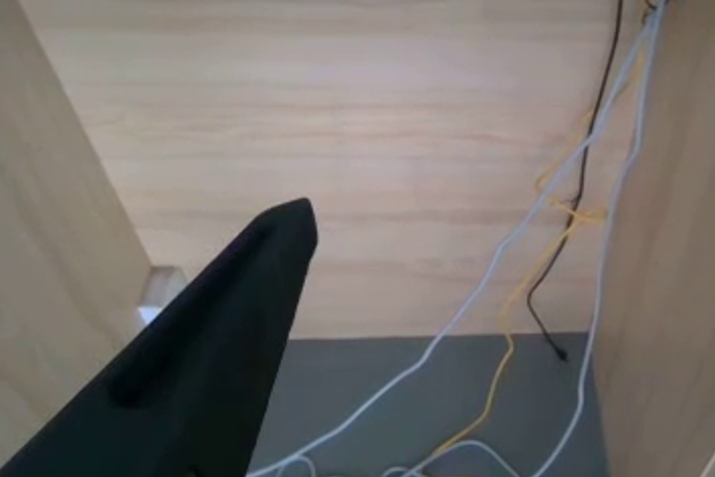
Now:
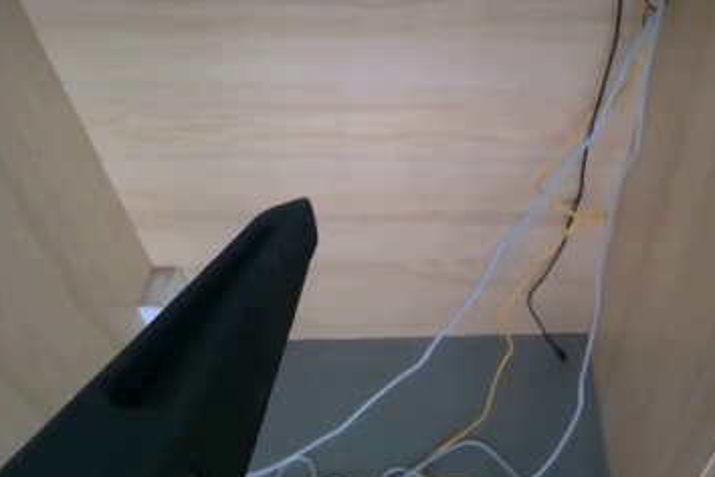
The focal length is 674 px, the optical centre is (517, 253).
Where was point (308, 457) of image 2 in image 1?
[307, 457]
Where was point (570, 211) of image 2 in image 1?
[570, 210]
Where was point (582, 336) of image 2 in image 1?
[582, 336]
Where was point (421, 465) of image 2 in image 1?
[420, 465]
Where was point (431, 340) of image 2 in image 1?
[430, 340]
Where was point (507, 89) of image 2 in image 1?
[507, 89]
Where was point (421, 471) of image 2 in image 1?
[420, 471]
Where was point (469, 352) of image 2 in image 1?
[469, 352]
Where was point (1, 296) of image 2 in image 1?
out of view
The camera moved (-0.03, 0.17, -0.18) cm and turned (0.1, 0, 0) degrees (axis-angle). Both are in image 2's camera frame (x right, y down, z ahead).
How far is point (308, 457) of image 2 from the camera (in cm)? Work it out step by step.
Match in image 1: (307, 457)
Lens distortion: small
With the camera's turn undone = (307, 457) rotated by (-0.1, 0, 0) degrees = (307, 458)
Disparity in x = 307 - 308 = -1 px, too small to triangulate
Depth by eye: about 105.9 cm
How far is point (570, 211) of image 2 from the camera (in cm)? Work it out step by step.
Match in image 1: (570, 210)
Lens distortion: small
With the camera's turn undone = (570, 210) rotated by (-0.1, 0, 0) degrees = (570, 211)
Disparity in x = 570 - 570 = 0 px, too small to triangulate
Depth by eye: about 98.2 cm
